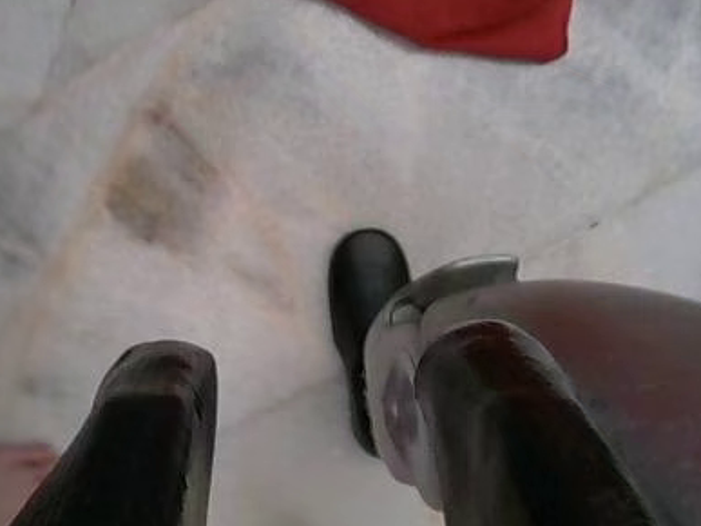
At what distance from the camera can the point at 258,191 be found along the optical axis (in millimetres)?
613

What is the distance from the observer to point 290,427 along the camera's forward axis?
24.62 inches

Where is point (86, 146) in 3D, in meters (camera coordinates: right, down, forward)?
(-0.221, -0.097, 0.599)

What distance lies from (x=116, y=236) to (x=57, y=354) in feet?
0.38

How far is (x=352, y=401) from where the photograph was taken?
628 mm

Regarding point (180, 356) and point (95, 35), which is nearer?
point (180, 356)

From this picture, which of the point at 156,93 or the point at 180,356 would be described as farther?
the point at 156,93

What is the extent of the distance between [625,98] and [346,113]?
228 mm

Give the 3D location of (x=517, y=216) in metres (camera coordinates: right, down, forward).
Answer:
(0.136, -0.037, 0.633)

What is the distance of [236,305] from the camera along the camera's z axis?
0.62 meters

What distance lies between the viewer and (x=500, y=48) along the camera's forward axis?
608mm

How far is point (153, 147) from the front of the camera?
1.981 feet

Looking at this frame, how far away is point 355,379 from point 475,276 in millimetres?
233

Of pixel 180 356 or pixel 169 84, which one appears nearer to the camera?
pixel 180 356

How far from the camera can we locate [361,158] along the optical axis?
0.62 meters

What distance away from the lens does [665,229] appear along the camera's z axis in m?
0.65

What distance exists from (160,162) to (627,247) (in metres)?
0.40

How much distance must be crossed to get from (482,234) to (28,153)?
386 mm

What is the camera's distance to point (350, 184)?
61.9 centimetres

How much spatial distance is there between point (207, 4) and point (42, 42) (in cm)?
13.9

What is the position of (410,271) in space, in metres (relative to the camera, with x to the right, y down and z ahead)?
(0.048, 0.008, 0.627)
